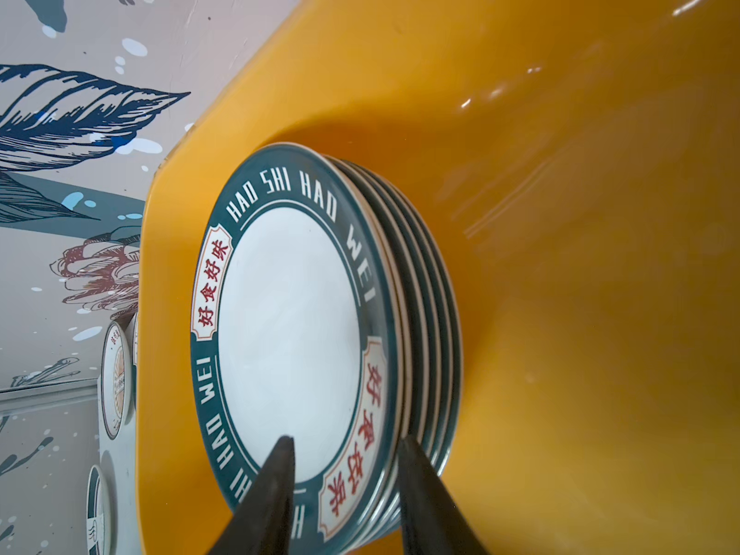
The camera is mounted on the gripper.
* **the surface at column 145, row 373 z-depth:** 0.215 m
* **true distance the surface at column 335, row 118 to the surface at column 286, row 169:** 0.034 m
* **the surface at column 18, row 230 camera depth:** 0.304 m
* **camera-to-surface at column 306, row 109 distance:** 0.143 m
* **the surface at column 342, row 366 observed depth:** 0.128 m
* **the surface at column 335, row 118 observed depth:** 0.149 m
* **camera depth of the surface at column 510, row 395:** 0.126 m
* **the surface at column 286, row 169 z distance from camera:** 0.141 m
